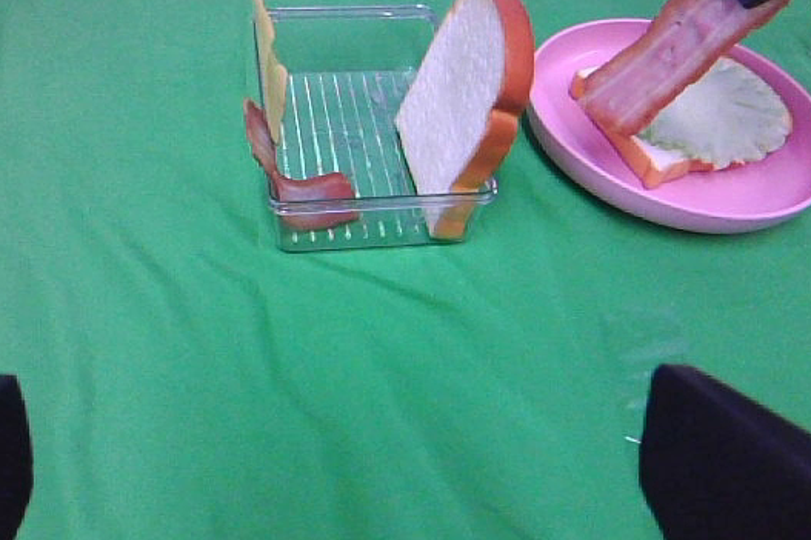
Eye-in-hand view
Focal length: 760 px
If the gripper visits the slice at [467, 99] and then comes home, is the outward part of the trip rightward as seen from the wrist camera?
Answer:
yes
With the origin at the bacon at [702, 22] and x increasing to the left in the image, is the slice at [467, 99]'s x coordinate negative or positive?
Answer:
positive
Seen through the back of a slide of this image, which side holds the bacon at [702, 22], right or left?
Answer:
left
